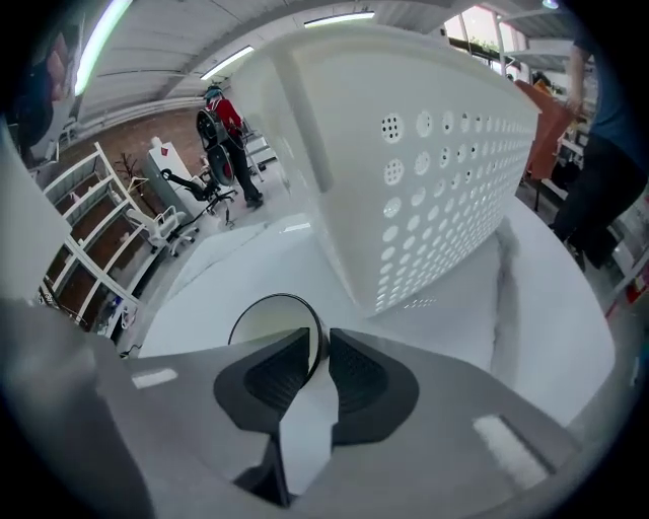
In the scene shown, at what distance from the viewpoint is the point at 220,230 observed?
171.2 centimetres

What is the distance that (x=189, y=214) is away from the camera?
93.32 inches
